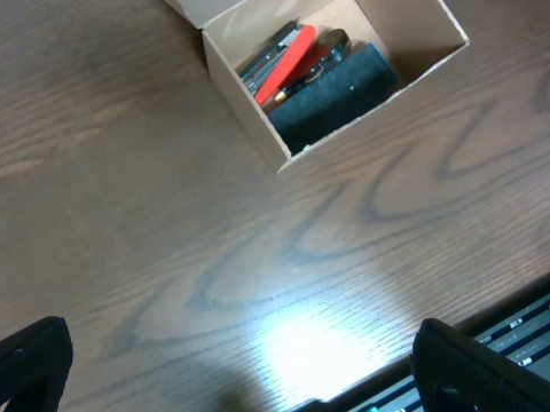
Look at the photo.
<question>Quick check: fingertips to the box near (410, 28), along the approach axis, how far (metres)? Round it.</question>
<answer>The box near (410, 28): 0.34 m.</answer>
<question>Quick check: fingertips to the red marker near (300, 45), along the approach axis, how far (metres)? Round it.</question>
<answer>The red marker near (300, 45): 0.36 m.</answer>
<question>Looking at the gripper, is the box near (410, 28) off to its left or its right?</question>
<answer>Confirmed: right.</answer>
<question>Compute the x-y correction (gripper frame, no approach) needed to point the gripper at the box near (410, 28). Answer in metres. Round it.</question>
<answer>Shift 0.17 m to the right and 0.07 m up.</answer>
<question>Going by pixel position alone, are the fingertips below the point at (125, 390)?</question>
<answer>No.</answer>
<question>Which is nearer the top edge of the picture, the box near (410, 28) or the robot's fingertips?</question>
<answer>The box near (410, 28) is closer to the top edge than the robot's fingertips.</answer>
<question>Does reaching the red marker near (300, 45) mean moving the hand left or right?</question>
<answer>I'm going with right.</answer>
